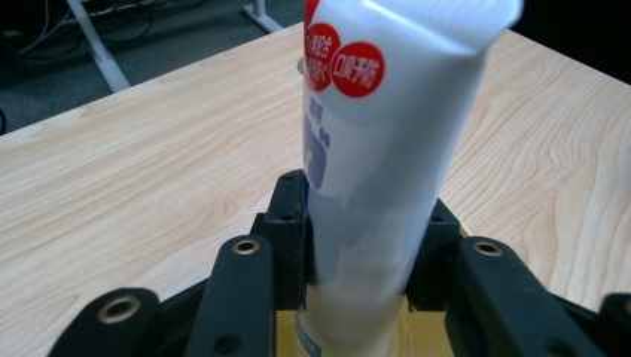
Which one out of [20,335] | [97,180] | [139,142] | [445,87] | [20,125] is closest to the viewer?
[445,87]

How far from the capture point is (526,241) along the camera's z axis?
0.757 ft

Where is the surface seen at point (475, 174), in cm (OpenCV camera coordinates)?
(13.2, -0.3, 26.6)

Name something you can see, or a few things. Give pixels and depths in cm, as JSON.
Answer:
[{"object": "white tube", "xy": [380, 171], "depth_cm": 5.7}]

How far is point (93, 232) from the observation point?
0.220 metres

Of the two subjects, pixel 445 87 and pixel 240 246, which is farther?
pixel 240 246

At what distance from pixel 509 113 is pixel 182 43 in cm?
145.0

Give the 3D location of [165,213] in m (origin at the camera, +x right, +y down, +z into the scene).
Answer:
(-0.108, 0.025, 0.232)

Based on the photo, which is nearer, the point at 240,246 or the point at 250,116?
the point at 240,246

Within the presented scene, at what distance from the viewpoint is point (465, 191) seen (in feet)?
0.839

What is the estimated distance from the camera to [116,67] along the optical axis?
1264 millimetres

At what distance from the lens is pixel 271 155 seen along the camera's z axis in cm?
26.9

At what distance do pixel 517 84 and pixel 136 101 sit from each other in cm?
38.8

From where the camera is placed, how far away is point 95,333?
2.05 inches

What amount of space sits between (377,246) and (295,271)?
2.2 cm

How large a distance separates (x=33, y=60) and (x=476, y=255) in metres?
1.785

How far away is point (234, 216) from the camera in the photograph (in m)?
0.233

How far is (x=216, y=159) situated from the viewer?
0.862 feet
